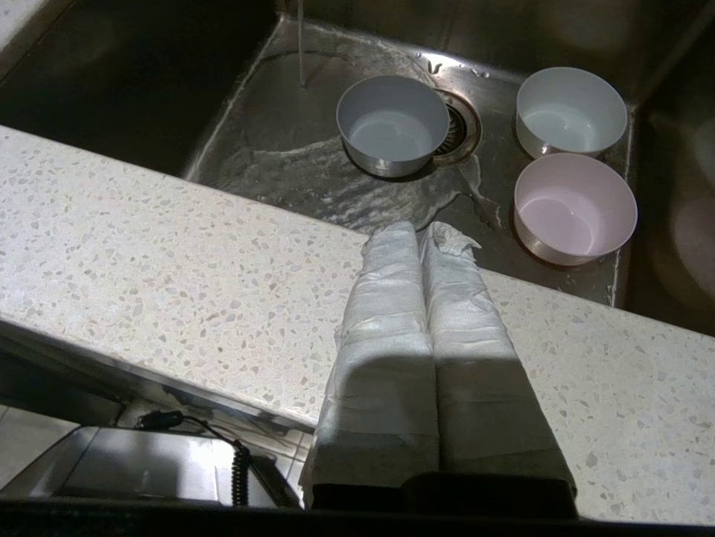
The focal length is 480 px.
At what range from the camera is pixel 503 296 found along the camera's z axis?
231 millimetres

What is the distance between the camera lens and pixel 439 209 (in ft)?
1.691

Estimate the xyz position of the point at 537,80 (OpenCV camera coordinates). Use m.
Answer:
(0.210, -0.218, 0.550)

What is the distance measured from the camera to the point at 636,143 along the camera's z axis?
0.554 meters

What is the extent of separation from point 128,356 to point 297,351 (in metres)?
0.076

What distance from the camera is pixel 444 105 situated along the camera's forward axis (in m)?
0.526

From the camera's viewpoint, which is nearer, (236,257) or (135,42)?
(236,257)

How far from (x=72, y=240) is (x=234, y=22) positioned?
39.6cm

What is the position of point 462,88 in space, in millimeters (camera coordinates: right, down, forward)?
(131, -223, 591)

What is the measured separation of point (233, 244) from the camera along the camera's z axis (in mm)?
241

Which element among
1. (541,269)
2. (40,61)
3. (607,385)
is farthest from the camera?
(541,269)

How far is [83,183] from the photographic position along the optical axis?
0.253m

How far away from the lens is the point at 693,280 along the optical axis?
362mm

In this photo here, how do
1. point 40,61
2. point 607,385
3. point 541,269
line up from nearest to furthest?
point 607,385, point 40,61, point 541,269

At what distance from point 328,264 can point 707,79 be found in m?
0.434

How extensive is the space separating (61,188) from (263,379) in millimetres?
149

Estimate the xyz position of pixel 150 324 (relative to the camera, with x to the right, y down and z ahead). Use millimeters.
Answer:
(-96, 26, 225)

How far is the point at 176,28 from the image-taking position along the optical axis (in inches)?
17.67

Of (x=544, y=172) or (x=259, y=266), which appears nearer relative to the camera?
(x=259, y=266)

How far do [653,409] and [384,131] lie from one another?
1.370ft

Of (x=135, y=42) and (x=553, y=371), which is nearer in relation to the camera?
(x=553, y=371)

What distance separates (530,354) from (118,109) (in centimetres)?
37.5

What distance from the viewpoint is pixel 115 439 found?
2.573 ft
